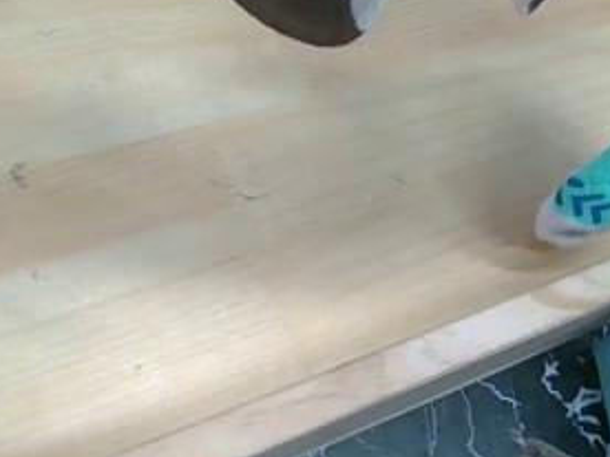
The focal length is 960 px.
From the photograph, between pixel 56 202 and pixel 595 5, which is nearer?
pixel 56 202

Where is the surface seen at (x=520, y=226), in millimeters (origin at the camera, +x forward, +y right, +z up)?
(437, 95, 0)

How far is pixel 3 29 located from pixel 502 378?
24.7cm

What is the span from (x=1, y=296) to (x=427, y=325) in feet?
0.555

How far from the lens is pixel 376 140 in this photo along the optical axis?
43.0 centimetres

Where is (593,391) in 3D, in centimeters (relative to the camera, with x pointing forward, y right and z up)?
(41.4, 12.3, -7.1)

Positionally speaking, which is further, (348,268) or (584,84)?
(584,84)

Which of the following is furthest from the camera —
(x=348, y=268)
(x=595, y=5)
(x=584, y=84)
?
(x=595, y=5)

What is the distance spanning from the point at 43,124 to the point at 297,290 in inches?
4.61

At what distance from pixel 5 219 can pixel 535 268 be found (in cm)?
22.7

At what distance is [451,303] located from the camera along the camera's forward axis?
1.317 feet

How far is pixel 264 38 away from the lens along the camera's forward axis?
0.433 m

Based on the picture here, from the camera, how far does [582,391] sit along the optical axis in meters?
0.412

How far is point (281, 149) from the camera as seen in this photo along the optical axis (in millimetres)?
407

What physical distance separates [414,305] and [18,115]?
17.3 cm

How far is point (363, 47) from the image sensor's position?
45.4cm

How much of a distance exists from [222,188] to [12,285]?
0.095m

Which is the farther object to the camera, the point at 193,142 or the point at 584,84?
the point at 584,84

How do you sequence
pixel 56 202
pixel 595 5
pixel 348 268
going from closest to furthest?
pixel 56 202, pixel 348 268, pixel 595 5

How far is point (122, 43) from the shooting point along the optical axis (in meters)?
0.402

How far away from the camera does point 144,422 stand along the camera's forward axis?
1.068 feet

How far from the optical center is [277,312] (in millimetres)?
368

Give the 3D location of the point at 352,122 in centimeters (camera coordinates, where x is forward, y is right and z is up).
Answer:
(42.9, 2.0, 4.5)
